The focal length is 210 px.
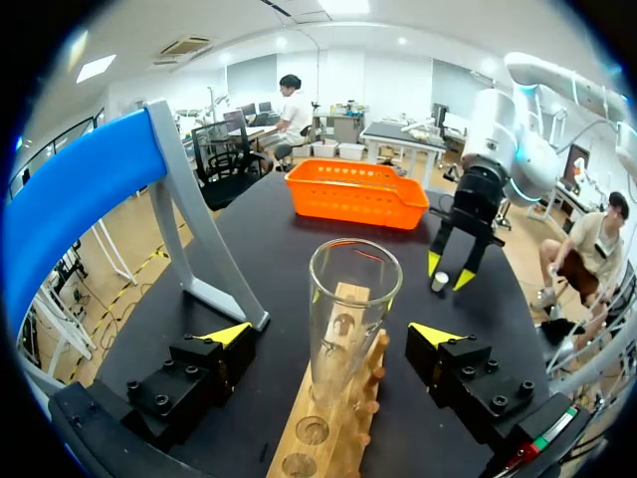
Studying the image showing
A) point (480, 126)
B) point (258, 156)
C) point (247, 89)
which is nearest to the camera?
point (480, 126)

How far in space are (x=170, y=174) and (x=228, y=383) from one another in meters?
0.158

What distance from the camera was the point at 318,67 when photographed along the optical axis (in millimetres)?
3535

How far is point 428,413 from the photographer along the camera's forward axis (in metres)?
0.158

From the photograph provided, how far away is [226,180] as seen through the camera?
4.784ft

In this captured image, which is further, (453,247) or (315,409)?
(453,247)

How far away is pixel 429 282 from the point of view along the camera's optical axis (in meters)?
0.310

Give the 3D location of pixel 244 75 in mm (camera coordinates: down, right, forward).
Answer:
(-4660, -2254, 3913)

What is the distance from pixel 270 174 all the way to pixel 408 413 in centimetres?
70.3

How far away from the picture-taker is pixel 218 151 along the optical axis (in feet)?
4.737

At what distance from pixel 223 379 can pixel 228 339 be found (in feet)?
0.070

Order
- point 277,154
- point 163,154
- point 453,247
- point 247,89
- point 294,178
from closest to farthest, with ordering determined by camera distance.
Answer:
1. point 163,154
2. point 453,247
3. point 294,178
4. point 277,154
5. point 247,89

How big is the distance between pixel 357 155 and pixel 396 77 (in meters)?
2.530

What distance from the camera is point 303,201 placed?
1.378ft

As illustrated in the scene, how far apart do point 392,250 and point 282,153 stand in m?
1.843

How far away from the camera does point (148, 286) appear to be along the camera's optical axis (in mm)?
1189

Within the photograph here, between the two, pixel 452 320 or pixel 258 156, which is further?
pixel 258 156

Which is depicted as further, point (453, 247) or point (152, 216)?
point (152, 216)

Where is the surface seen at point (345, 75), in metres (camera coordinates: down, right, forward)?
(-3.867, 0.397, 3.538)

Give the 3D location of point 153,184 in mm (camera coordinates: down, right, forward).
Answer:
(-73, -200, 173)

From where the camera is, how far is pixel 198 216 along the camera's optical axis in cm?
15.6

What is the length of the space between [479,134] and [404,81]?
16.463 ft

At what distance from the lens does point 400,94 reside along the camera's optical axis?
142.60 inches
